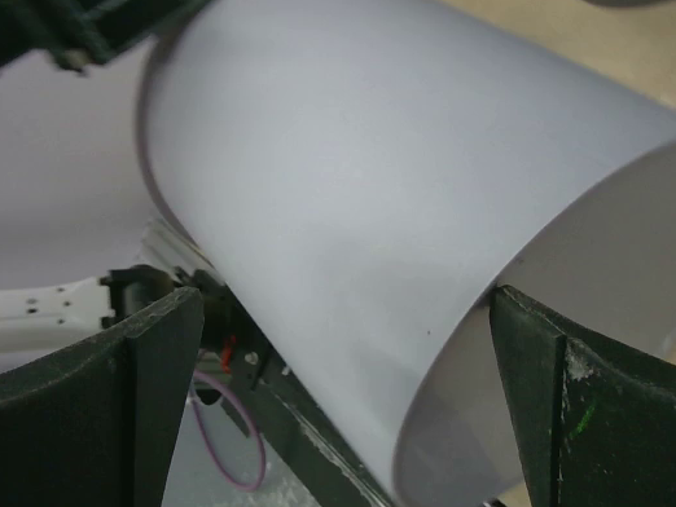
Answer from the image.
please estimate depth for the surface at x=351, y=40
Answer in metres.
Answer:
0.203 m
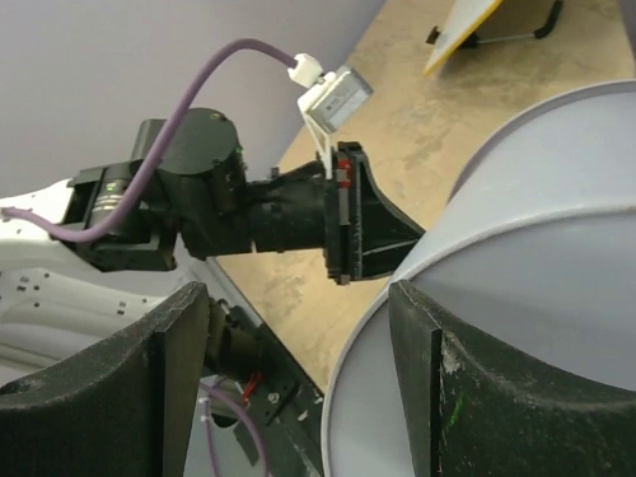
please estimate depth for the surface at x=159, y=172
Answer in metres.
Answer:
0.303 m
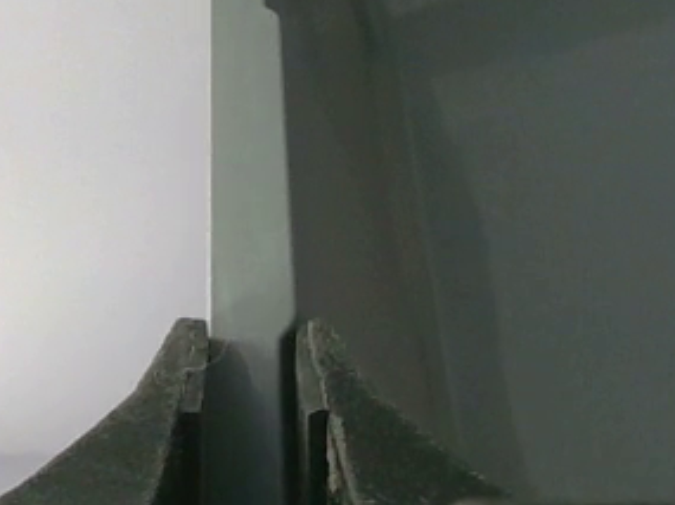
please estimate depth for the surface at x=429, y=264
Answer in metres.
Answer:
0.268 m
